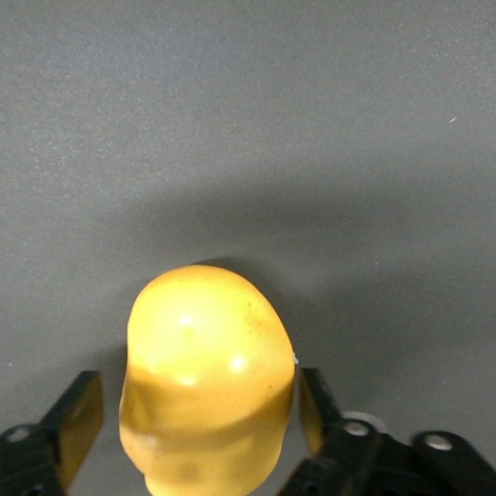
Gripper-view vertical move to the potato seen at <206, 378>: Up.
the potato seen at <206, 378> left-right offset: Right by 0.004m.
